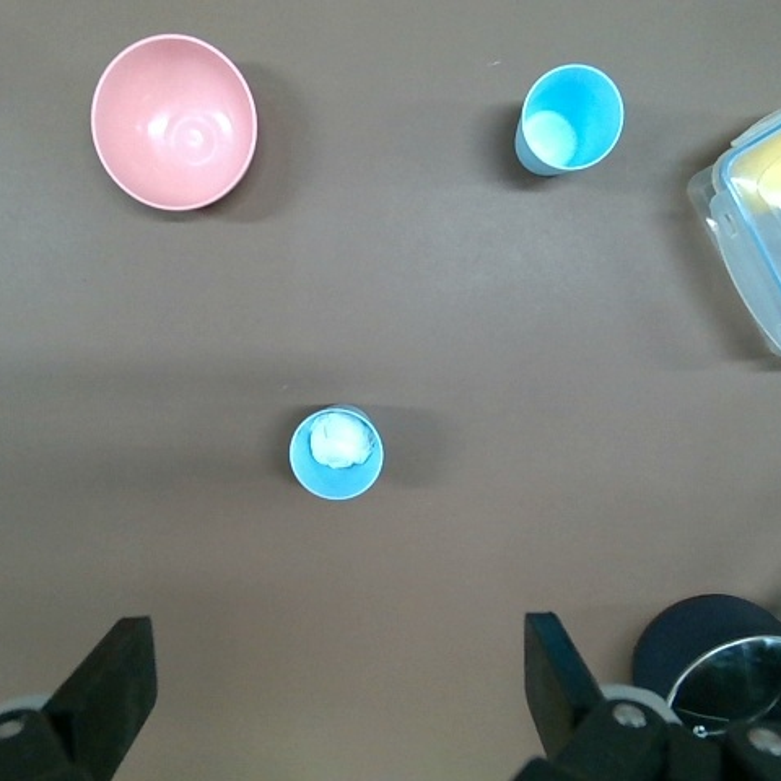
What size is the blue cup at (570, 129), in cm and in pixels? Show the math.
Actual size ≈ 8.6 cm
Edge pixels: (570, 65), (570, 171)
Apparent size = 171 − 65 = 106 px
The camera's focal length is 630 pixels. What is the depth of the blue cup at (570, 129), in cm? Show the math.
Distance = focal length × actual size / apparent size = 630 × 8.6 / 106 = 51.1 cm
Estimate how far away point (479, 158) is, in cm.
55.2
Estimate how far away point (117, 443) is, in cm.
60.0
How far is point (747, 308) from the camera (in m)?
0.536
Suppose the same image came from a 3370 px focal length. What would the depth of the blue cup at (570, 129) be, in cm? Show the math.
Distance = focal length × actual size / apparent size = 3370 × 8.6 / 106 = 273.4 cm
